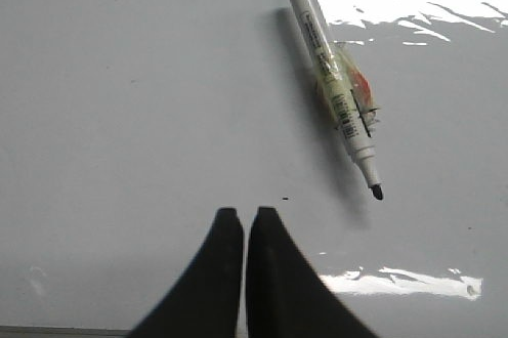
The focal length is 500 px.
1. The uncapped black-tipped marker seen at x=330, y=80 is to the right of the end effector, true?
Yes
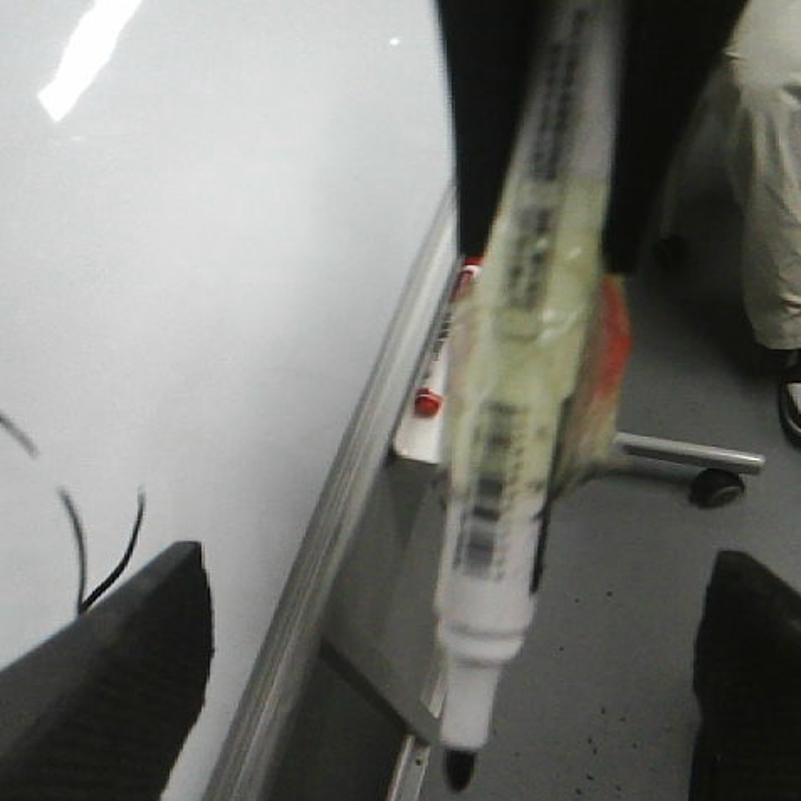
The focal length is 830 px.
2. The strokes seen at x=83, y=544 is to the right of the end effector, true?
No
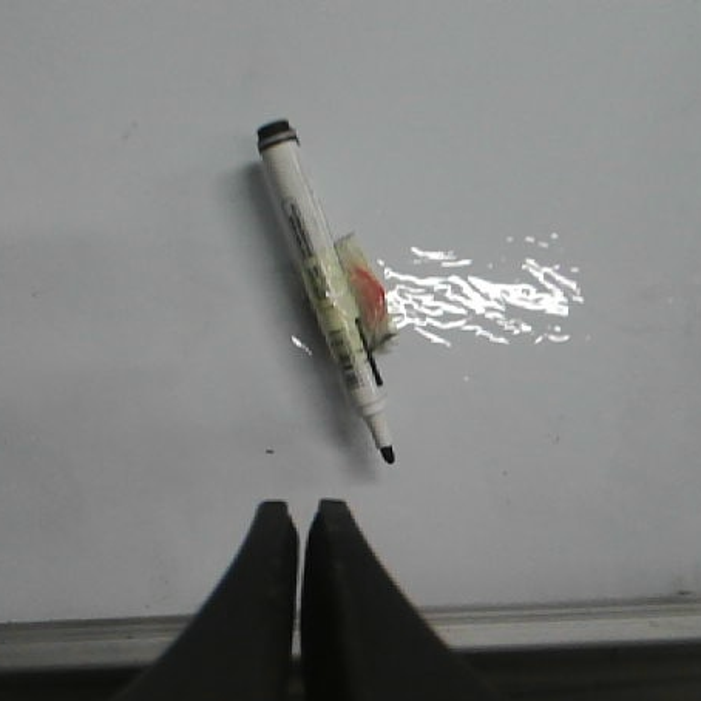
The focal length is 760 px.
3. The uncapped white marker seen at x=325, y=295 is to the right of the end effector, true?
Yes
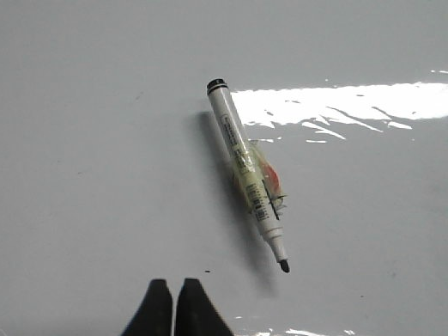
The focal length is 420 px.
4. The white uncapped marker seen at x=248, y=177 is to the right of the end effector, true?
Yes
